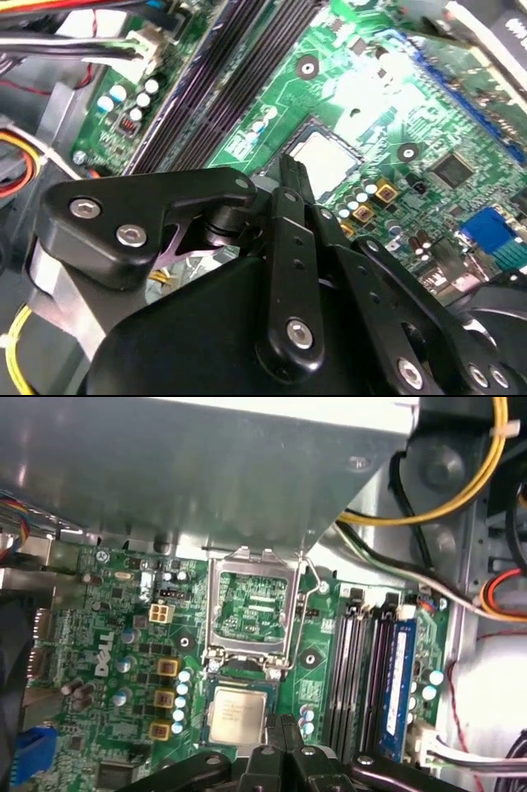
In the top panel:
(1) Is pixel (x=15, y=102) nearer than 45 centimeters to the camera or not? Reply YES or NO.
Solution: YES
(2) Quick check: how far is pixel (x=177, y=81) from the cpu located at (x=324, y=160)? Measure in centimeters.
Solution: ~8.9 centimeters
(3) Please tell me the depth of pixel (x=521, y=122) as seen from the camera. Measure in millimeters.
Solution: ~113 millimeters
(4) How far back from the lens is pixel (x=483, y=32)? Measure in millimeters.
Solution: ~90 millimeters
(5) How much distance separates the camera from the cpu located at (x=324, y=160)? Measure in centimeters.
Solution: ~18.3 centimeters
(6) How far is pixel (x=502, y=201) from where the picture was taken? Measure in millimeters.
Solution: ~200 millimeters
